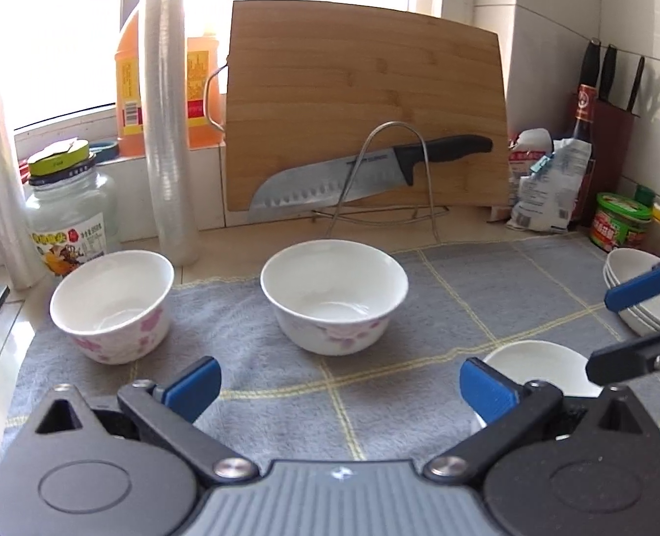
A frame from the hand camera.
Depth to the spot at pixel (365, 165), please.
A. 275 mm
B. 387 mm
B
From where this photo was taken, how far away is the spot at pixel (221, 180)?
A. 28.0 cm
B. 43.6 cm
B
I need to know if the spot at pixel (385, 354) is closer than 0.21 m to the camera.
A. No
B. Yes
A
